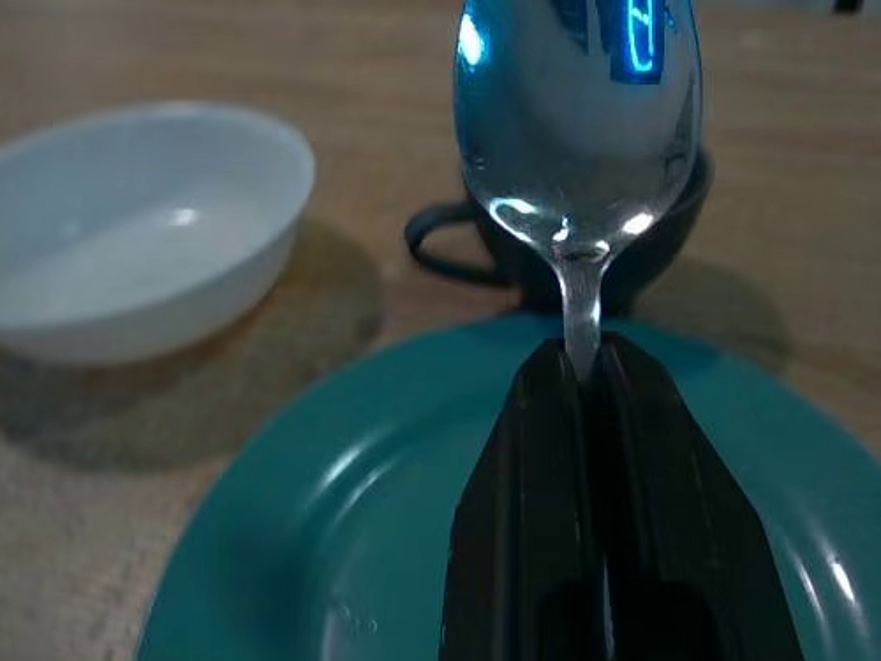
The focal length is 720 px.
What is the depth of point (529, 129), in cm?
12.5
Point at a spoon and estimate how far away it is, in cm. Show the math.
Pixel: (577, 62)
Endpoints: (455, 119), (700, 119)
Size in pixels = 700 - 455 = 245 px
Actual size ≈ 4.4 cm
Distance = focal length * actual size / size in pixels = 720 * 4.4 / 245 = 12.9 cm
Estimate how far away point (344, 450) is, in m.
0.219
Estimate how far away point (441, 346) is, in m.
0.250
